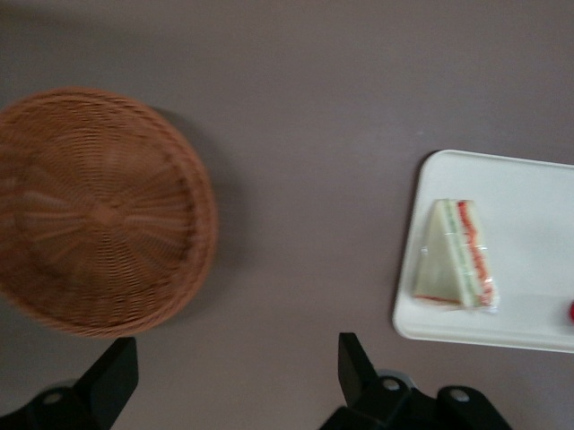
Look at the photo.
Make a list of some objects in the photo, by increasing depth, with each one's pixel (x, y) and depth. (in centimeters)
wrapped sandwich: [454, 269]; 40.4 cm
brown wicker basket: [108, 223]; 43.9 cm
white tray: [526, 208]; 46.9 cm

